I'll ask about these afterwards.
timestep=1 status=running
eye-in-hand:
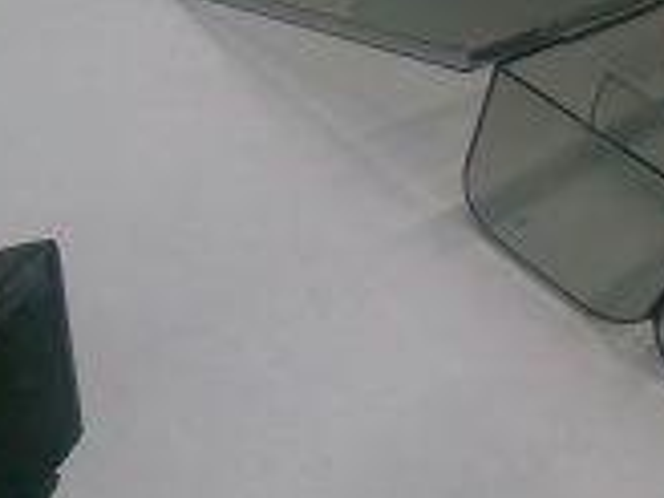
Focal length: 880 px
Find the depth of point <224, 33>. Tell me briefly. I'd say 10.9 inches.
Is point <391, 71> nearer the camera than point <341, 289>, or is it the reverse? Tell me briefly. Pretty sure it's point <341, 289>.
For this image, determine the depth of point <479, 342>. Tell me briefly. 7.9 inches, roughly.
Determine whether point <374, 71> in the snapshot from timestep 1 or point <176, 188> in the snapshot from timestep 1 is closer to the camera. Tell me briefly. Looks like point <176, 188> in the snapshot from timestep 1.
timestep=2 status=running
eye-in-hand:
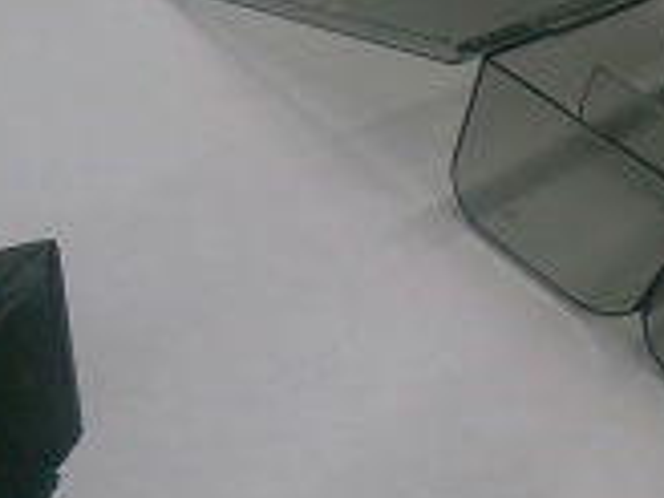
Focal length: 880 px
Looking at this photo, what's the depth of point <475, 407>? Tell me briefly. Point <475, 407> sits about 7.2 inches away.
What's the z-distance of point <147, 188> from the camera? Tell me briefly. The camera is 8.5 inches from point <147, 188>.
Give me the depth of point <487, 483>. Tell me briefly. Close to 6.7 inches.
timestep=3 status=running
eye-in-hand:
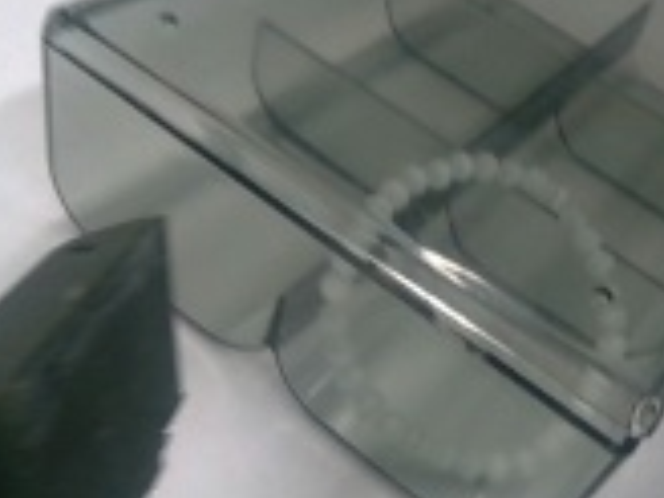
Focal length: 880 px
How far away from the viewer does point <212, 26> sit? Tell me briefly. The camera is 7.7 inches from point <212, 26>.
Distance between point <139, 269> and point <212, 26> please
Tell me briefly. Around 4.7 inches, point to point.
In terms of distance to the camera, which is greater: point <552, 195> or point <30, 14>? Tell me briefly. Point <30, 14>, it's more distant.
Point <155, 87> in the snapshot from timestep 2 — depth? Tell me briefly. Depth: 9.7 inches.
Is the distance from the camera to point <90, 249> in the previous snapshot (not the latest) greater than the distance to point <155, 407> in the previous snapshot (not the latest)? yep
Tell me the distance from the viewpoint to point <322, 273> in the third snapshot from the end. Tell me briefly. It's about 8.2 inches away.
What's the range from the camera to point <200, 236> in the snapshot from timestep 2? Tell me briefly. The depth is 8.2 inches.
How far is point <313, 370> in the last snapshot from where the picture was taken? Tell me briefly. I'd estimate 6.4 inches.
